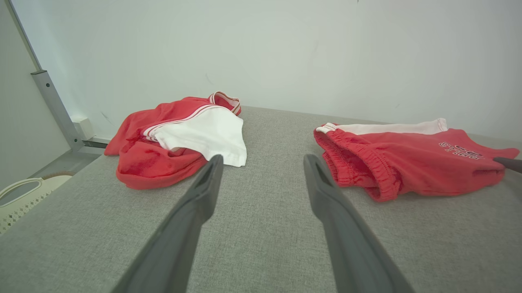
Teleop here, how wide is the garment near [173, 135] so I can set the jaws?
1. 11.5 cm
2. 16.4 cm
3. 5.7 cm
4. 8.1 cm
2
